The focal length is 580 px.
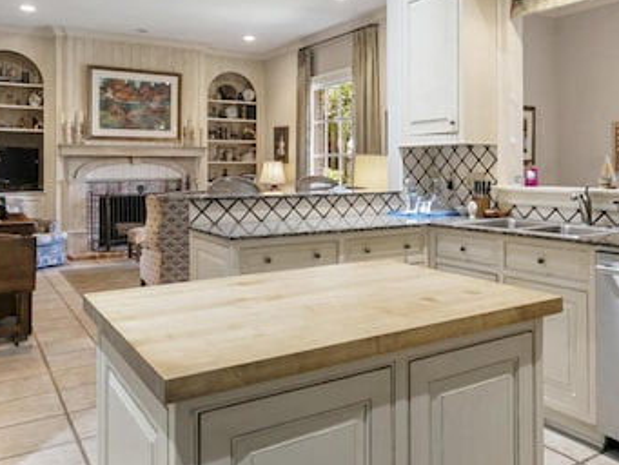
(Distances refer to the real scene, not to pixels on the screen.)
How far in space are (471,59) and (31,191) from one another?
22.0 ft

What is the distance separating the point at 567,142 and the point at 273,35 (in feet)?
14.6

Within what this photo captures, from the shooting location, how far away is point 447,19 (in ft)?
11.1

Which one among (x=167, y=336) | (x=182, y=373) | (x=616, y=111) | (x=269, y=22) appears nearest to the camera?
(x=182, y=373)

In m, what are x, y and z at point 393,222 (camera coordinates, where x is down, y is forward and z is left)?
(-0.07, 3.31, -0.48)

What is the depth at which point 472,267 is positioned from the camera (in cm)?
308

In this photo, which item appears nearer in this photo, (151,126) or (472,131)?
(472,131)

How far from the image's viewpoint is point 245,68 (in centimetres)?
942

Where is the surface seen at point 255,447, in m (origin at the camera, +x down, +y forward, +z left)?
(0.37, 1.05, 0.09)

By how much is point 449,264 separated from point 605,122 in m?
2.89

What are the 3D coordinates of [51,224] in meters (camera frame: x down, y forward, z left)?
(-0.13, 7.38, 3.22)

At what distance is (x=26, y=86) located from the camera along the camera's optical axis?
26.1 feet

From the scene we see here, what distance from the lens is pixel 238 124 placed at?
31.5ft

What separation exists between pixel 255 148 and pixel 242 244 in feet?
23.4

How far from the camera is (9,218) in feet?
15.0

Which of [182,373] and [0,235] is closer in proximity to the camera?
[182,373]

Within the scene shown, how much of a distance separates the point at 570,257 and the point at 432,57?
1576 millimetres

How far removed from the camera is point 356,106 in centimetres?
696

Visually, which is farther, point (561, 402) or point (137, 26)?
point (137, 26)

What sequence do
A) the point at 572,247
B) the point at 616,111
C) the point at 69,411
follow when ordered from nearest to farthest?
the point at 572,247, the point at 69,411, the point at 616,111

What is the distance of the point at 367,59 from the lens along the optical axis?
6842 millimetres

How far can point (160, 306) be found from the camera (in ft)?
4.51

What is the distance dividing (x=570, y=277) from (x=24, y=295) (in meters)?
3.55
